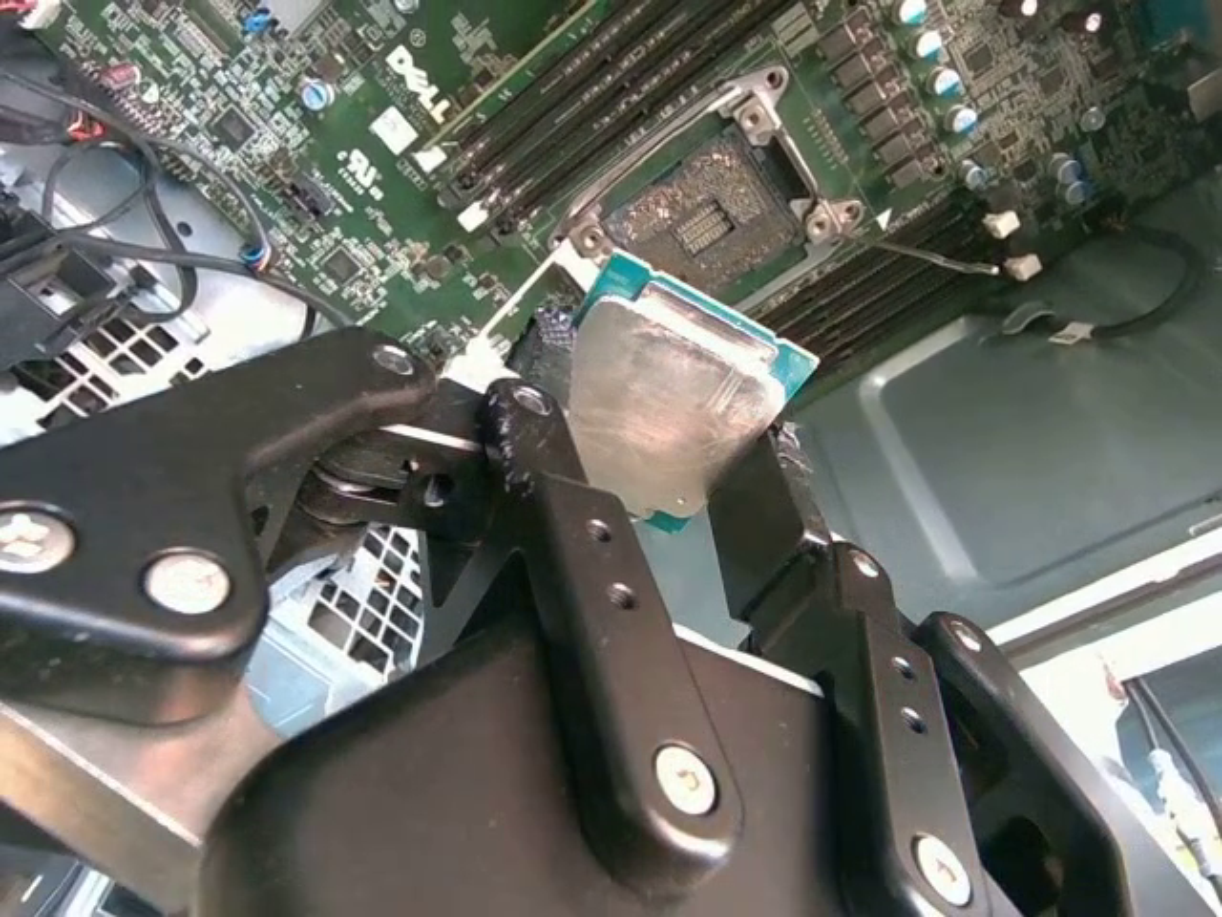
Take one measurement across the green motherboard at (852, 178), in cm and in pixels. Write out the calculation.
True size ≈ 34.5 cm
Edges: (237, 178), (1188, 178)
Size in pixels = 1188 - 237 = 951 px
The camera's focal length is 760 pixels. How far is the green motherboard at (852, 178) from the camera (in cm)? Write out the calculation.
Distance from the camera = focal length · true size / size in pixels = 760 · 34.5 / 951 = 27.6 cm
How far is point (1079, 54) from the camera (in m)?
0.248
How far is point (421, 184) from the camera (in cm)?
27.7
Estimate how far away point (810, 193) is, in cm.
27.3
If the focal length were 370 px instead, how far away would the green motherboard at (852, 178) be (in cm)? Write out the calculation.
Distance from the camera = focal length · true size / size in pixels = 370 · 34.5 / 951 = 13.4 cm
